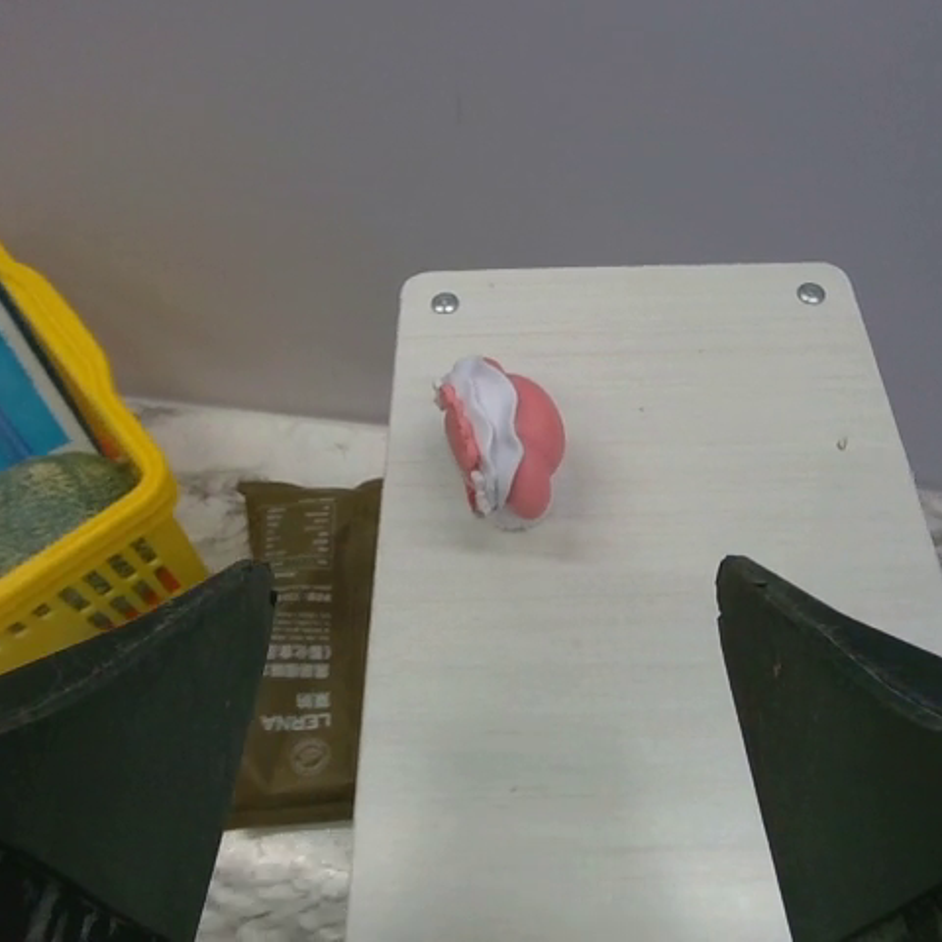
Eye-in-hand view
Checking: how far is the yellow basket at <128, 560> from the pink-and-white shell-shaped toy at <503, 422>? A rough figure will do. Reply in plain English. The vector from the yellow basket at <128, 560> to the pink-and-white shell-shaped toy at <503, 422> has a length of 33 centimeters.
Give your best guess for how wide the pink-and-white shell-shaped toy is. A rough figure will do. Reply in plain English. From the image, the width of the pink-and-white shell-shaped toy is estimated at 4 centimeters.
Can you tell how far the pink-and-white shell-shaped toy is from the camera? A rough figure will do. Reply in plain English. Measured from the camera, the pink-and-white shell-shaped toy is 23 centimeters away.
